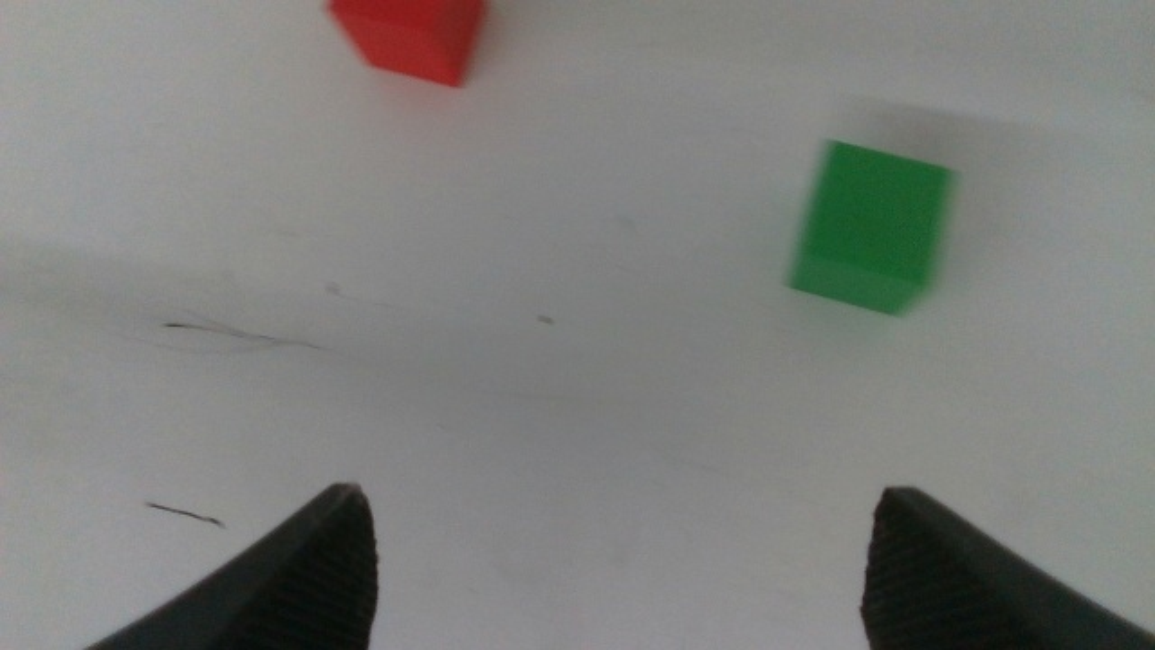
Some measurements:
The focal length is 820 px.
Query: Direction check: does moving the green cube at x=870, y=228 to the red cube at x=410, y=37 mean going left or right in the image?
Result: Left.
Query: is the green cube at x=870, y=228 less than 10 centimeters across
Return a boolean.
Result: True
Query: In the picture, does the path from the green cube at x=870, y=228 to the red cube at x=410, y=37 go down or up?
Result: Up.
